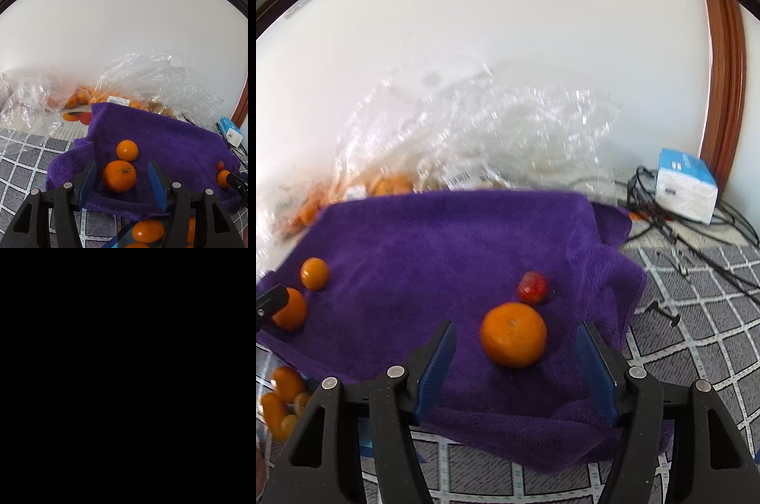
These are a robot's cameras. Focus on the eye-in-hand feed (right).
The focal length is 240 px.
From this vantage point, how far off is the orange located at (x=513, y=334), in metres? 0.126m.
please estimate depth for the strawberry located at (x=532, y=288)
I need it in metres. 0.161m.
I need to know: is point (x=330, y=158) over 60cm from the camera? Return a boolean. False
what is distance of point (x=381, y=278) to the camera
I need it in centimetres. 20.1cm.
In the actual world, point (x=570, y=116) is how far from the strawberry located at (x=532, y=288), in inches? 8.3in.
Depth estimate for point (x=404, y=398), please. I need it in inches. 2.3in.
